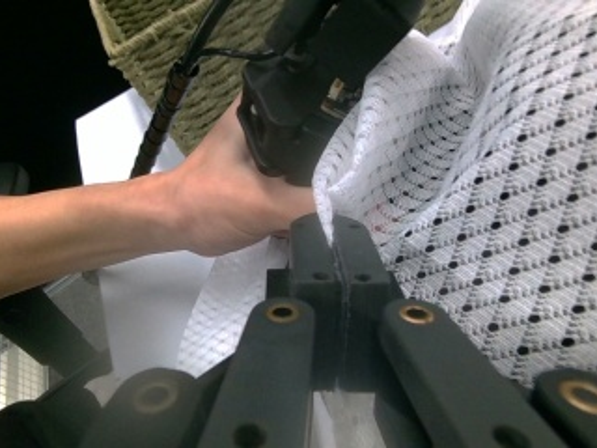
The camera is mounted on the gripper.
1. depth from camera for the point at (418, 122)
Use cm. Leave out the unit.
12.9
2. Does the camera see the point at (357, 292) from a shorter distance than the point at (258, 111)? Reply YES or NO.
YES
3. Give me the range from the camera to the point at (181, 133). Use cm. Leave out the unit.
32.8
4. Find the depth of the point at (374, 277). Use cm. Leave out the unit.
7.8
